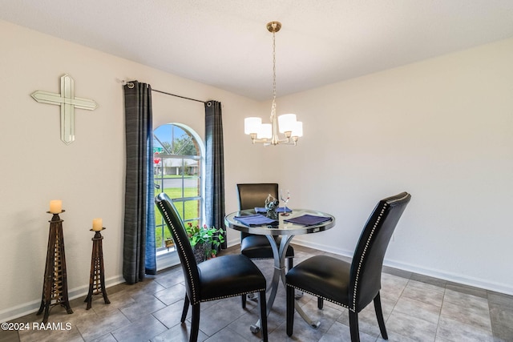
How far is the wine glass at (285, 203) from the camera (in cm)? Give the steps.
Endpoints: (286, 190), (286, 215)
True size ≈ 25.1 cm
Size in the image = 215 − 190 = 25 px
Focal length ≈ 240 px
Distance from the camera = focal length × true size / size in the image = 240 × 25.1 / 25 = 241.0 cm
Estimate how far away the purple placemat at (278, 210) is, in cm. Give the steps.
Endpoints: (254, 210), (291, 209)
True size ≈ 38.2 cm
Size in the image = √((291 − 254)² + (210 − 209)²) = 37 px
Distance from the camera = focal length × true size / size in the image = 240 × 38.2 / 37 = 247.8 cm
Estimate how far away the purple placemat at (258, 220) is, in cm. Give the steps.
Endpoints: (235, 220), (275, 220)
True size ≈ 33.6 cm
Size in the image = 275 − 235 = 40 px
Distance from the camera = focal length × true size / size in the image = 240 × 33.6 / 40 = 201.6 cm
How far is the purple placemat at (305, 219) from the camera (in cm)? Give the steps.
Endpoints: (284, 220), (332, 220)
True size ≈ 40.2 cm
Size in the image = 332 − 284 = 48 px
Distance from the camera = focal length × true size / size in the image = 240 × 40.2 / 48 = 201.0 cm
